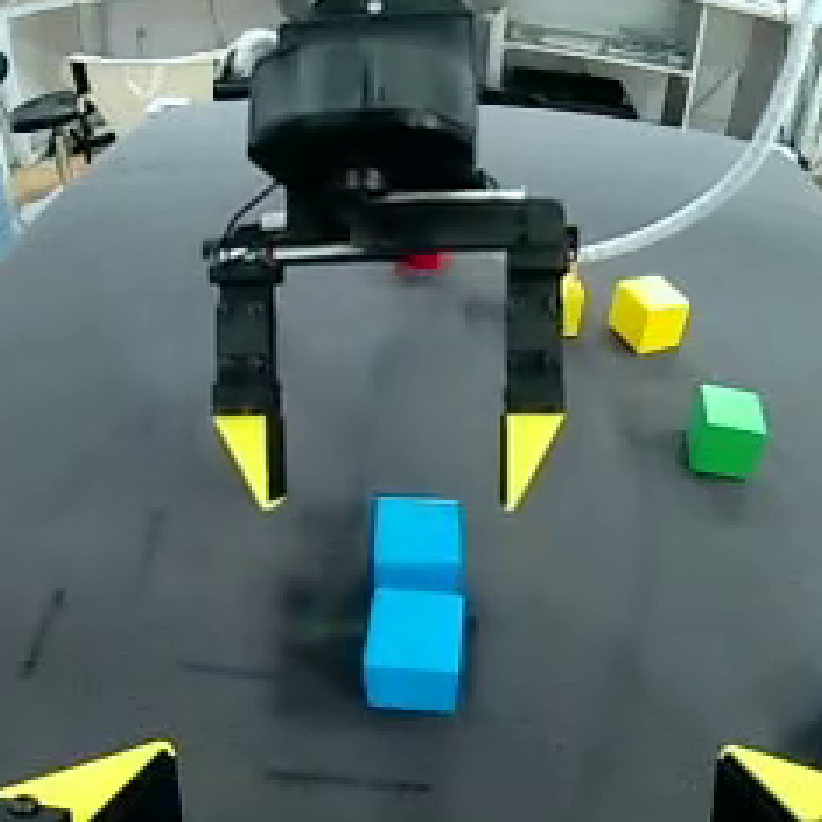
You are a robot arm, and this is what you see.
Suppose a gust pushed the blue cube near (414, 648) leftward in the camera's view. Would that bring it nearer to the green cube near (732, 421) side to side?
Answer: no
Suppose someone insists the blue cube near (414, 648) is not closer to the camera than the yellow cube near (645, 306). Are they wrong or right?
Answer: wrong
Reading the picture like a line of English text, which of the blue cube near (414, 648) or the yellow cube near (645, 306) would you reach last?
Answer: the yellow cube
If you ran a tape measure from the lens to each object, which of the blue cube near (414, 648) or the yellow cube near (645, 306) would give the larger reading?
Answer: the yellow cube
